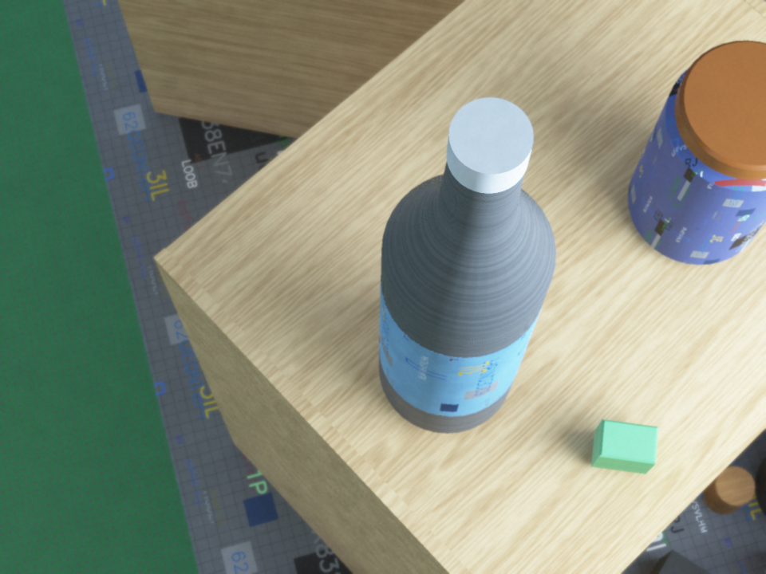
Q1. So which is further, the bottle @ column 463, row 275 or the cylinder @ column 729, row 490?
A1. cylinder

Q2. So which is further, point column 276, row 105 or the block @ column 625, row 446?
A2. point column 276, row 105

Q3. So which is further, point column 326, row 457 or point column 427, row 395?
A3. point column 326, row 457

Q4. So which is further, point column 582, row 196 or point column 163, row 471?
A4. point column 163, row 471

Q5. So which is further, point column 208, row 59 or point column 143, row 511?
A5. point column 143, row 511

